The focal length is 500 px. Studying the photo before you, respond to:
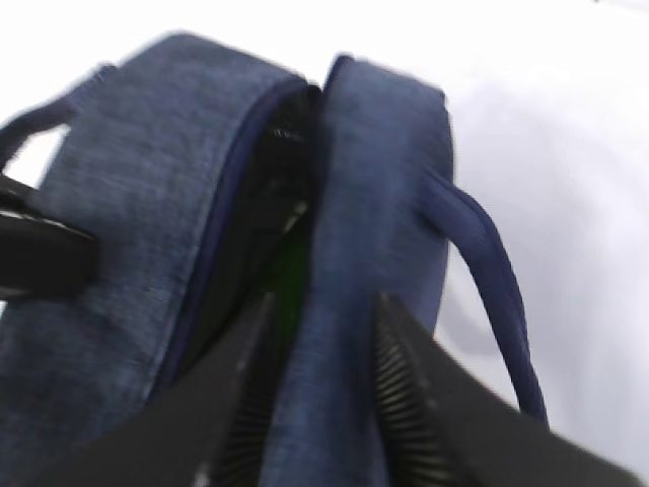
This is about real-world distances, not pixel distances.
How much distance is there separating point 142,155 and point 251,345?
8.4 centimetres

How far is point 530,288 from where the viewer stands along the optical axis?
326 mm

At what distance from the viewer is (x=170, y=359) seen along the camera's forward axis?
0.159 metres

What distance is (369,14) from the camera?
448 millimetres

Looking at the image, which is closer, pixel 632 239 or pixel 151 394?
pixel 151 394

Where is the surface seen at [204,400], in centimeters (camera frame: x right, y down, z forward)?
(-1.8, 2.7, 7.6)

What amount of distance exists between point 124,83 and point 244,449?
0.122 meters

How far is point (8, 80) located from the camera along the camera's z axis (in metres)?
0.471

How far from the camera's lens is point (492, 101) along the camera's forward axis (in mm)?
392

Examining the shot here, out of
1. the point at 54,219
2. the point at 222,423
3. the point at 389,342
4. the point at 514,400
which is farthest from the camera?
the point at 514,400

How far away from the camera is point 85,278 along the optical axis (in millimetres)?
153

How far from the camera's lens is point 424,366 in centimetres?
8.5

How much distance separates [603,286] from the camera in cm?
32.2

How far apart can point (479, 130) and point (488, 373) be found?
0.597 ft

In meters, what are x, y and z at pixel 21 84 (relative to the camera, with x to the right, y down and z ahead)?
(-0.284, -0.130, 0.467)

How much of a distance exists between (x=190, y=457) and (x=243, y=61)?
137 millimetres

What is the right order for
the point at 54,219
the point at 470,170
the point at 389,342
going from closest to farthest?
1. the point at 389,342
2. the point at 54,219
3. the point at 470,170

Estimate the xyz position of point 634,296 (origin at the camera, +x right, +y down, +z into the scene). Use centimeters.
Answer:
(19.5, 4.6, 31.7)

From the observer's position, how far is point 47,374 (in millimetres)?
151

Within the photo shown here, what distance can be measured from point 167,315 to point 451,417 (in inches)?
4.27

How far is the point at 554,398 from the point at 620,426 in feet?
0.122

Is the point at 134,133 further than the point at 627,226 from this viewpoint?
No

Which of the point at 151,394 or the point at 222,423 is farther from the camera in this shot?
the point at 151,394
